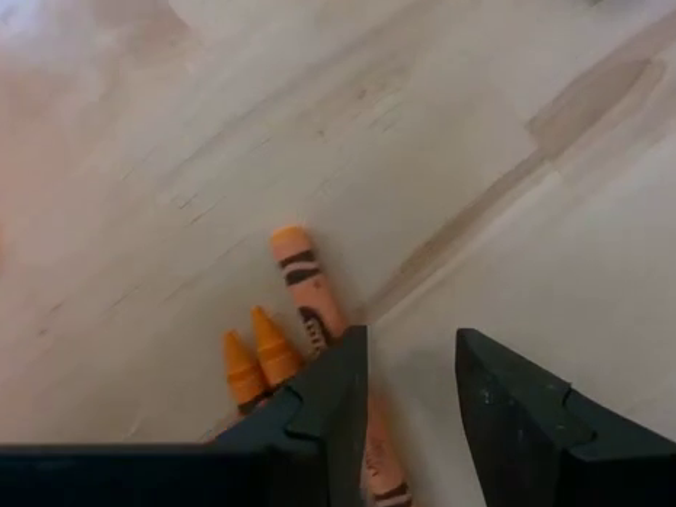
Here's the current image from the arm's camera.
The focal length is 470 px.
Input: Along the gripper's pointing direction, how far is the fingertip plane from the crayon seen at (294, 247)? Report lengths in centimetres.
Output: 1.3 cm
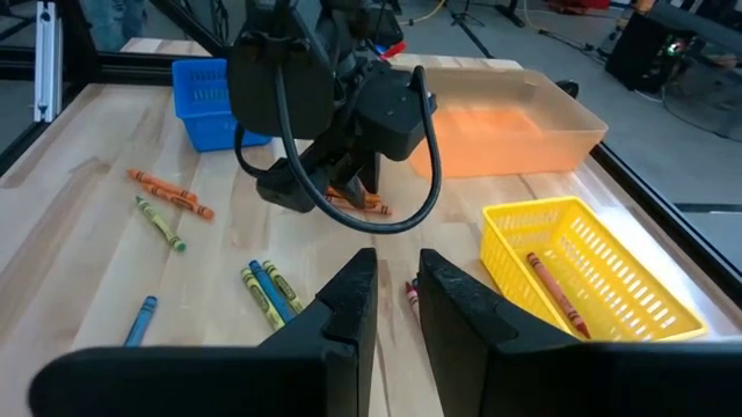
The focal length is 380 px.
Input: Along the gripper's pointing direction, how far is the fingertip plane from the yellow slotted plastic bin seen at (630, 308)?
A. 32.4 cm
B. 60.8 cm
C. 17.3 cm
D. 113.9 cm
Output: C
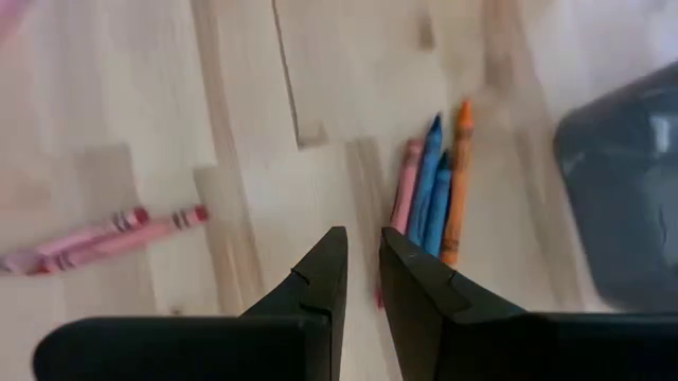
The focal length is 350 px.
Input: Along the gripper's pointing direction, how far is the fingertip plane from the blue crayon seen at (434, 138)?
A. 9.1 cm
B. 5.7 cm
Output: A
